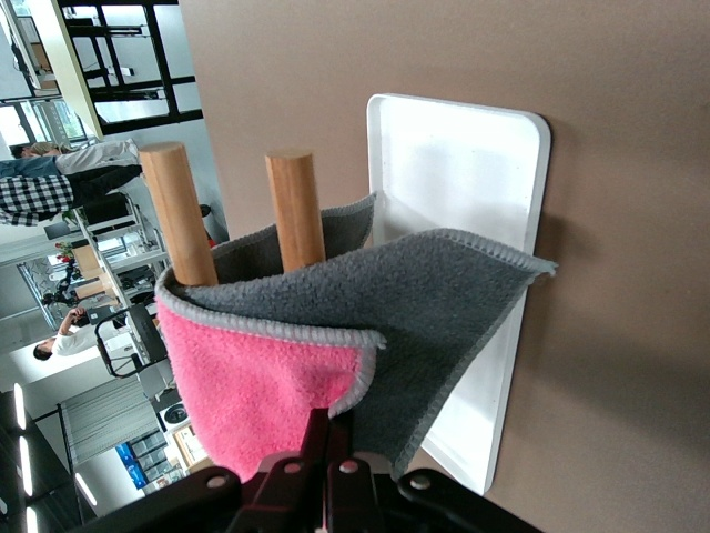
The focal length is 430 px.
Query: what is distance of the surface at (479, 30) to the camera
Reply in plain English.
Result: That's 0.174 metres.
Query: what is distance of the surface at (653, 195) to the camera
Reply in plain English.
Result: That's 0.145 metres.
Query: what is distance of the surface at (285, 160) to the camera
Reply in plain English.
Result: That's 0.126 metres.
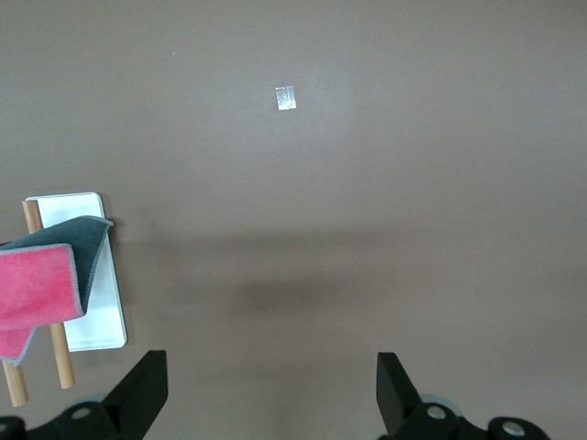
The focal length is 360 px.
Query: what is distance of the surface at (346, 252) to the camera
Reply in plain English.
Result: That's 0.532 metres.
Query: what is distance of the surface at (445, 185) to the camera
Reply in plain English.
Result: That's 0.516 metres.
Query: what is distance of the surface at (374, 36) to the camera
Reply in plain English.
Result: That's 0.478 metres.
